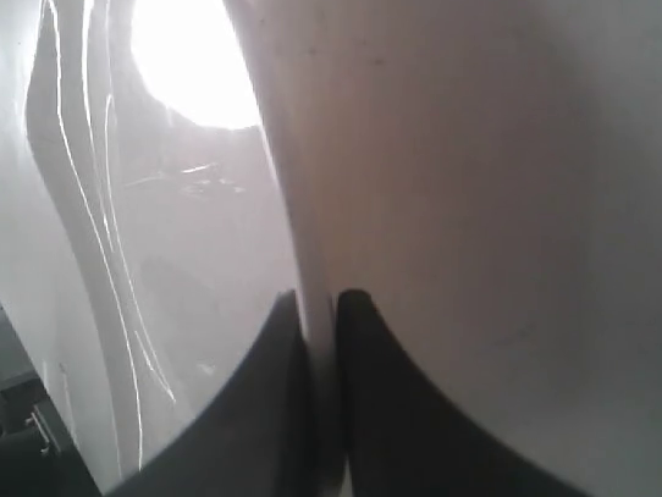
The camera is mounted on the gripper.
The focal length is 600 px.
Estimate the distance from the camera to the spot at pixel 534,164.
It's 5.9 in away.

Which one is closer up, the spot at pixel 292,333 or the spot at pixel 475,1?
The spot at pixel 292,333, by the look of it.

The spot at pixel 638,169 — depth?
5.1 in.

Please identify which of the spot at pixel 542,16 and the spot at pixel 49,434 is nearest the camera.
The spot at pixel 542,16 is closer to the camera.

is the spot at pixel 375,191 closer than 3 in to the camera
no

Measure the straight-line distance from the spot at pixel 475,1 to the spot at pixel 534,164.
I get 1.9 in.

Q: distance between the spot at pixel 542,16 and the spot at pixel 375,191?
Just about 2.9 in.

